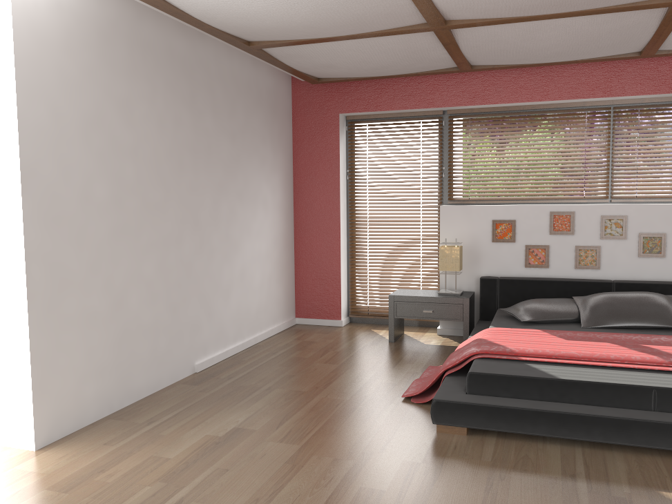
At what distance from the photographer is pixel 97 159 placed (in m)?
3.50

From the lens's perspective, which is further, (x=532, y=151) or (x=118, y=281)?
(x=532, y=151)

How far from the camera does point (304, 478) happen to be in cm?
277

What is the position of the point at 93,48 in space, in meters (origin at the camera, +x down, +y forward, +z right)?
(-1.15, 3.46, -1.37)

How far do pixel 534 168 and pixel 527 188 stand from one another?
0.19 metres

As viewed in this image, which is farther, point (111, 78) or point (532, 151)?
point (532, 151)

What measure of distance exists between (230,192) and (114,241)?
4.80ft

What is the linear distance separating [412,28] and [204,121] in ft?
5.46

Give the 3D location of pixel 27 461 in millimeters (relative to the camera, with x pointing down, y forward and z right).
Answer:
(1023, 2979, -1503)

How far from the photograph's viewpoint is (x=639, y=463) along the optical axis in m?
2.89

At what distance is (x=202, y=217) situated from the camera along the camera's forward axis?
15.0 feet

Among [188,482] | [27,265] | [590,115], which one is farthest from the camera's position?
[590,115]

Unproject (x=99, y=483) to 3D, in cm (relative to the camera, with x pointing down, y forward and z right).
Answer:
(104, 274, -106)

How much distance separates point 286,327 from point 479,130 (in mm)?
2640

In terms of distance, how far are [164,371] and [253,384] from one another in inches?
24.1

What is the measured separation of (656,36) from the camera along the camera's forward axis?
4.26 metres

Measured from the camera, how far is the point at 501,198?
5708 millimetres

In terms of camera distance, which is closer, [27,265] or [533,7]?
[27,265]

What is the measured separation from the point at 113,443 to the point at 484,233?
11.8 feet

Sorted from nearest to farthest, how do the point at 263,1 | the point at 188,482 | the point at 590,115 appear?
the point at 188,482
the point at 263,1
the point at 590,115

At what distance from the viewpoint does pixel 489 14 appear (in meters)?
3.70

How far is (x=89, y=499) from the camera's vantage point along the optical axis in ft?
8.50

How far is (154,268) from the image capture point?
4.02 meters
